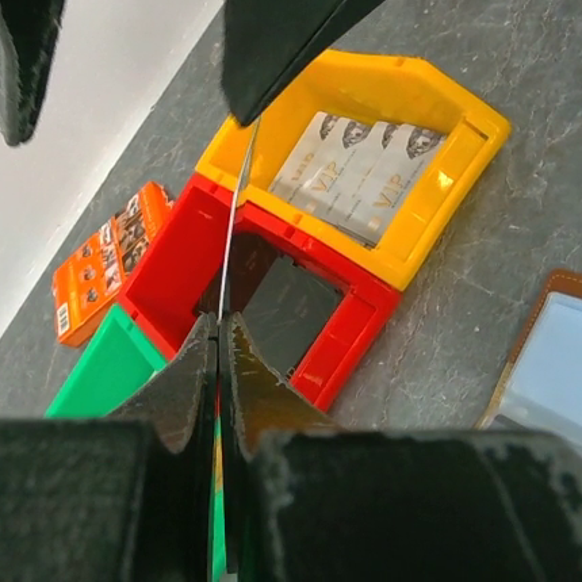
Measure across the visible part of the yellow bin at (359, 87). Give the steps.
True size ≈ 12.1 cm
Edge pixels: (311, 235), (428, 62)
Size in the image = √((428 − 311)² + (235 − 62)²) = 209 px
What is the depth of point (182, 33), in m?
0.66
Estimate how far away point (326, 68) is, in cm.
37.5
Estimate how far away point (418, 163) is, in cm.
35.8
